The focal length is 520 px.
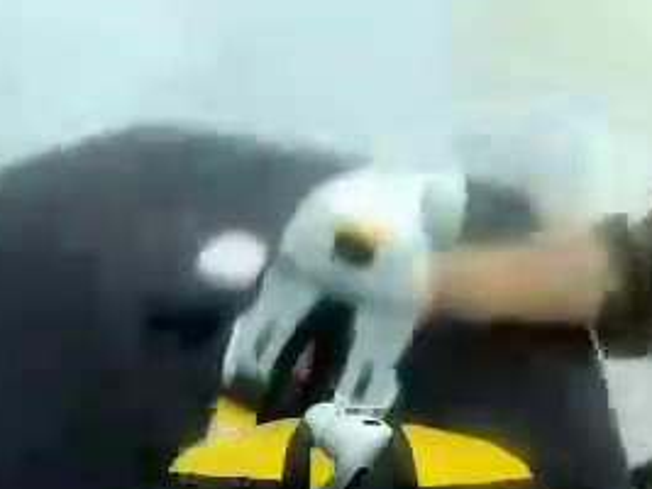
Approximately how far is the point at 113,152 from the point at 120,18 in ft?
0.746

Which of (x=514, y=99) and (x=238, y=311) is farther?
(x=514, y=99)

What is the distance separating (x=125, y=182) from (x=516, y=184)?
1.926 feet

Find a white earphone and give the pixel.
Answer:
[345,443]

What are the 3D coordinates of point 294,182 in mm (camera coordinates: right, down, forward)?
(-42, -82, 678)

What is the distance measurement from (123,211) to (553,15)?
0.653 m

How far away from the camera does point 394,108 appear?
31.40 inches

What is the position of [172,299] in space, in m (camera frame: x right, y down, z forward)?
(-0.116, 0.043, 0.378)

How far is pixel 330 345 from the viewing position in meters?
0.284

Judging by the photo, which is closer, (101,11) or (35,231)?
(35,231)

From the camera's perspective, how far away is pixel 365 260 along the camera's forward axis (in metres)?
0.259

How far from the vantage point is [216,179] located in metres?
0.646

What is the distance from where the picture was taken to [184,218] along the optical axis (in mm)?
519

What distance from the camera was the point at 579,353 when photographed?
0.361m

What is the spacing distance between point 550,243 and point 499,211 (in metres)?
0.287

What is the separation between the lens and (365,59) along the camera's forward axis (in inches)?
30.62

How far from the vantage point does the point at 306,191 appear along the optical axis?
64.1cm

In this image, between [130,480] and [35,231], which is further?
[35,231]
